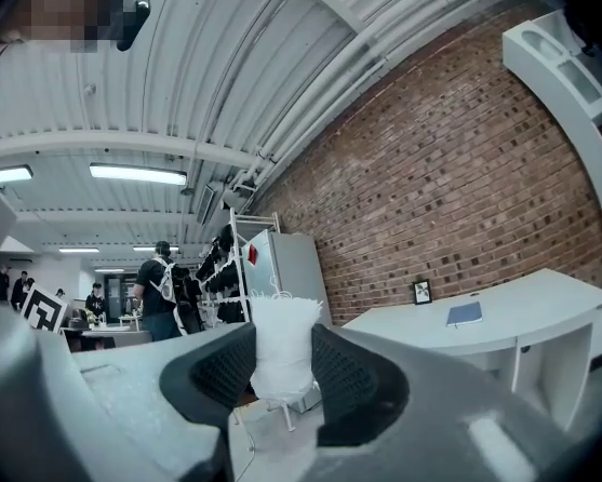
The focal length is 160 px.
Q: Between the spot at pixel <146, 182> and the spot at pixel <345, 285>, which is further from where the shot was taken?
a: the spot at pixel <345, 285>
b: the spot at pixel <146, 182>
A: b
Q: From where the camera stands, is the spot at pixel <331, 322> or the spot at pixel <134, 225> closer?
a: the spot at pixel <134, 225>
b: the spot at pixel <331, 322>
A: b
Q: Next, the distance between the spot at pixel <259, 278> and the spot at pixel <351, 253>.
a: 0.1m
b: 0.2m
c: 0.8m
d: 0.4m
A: c
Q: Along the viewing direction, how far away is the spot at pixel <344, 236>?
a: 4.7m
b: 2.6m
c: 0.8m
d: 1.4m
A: d
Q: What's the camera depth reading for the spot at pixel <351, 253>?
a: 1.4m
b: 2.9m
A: a
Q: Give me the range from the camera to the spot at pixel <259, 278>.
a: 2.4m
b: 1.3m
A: b
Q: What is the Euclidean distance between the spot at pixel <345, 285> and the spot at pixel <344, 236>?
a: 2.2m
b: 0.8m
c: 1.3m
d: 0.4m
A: d
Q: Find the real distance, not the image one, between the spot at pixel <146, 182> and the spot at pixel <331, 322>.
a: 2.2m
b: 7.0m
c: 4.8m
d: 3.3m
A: d
